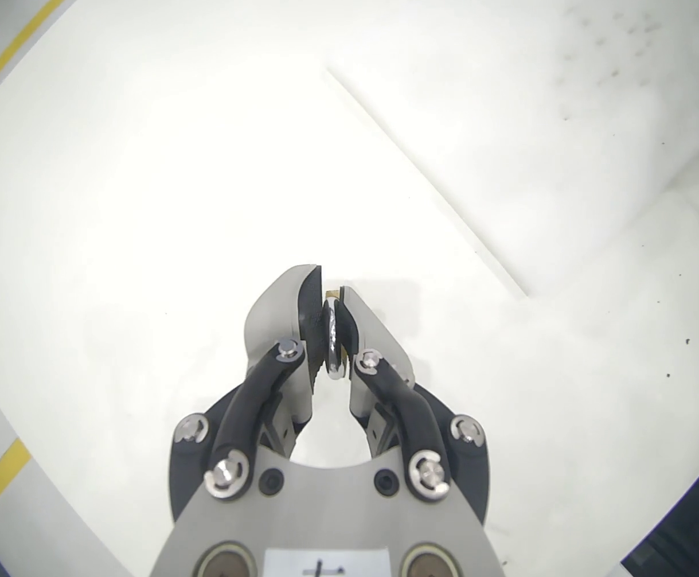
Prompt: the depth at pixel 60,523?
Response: 0.165 m

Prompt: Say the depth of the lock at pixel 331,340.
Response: 0.107 m

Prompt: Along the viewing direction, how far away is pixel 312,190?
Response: 0.171 m

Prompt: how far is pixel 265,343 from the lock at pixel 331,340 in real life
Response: 0.029 m

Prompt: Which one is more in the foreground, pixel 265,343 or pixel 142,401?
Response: pixel 265,343

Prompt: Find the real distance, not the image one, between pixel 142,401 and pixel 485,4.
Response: 0.350 m

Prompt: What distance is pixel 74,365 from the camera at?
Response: 0.168 m

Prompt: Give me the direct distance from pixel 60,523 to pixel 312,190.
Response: 0.306 m

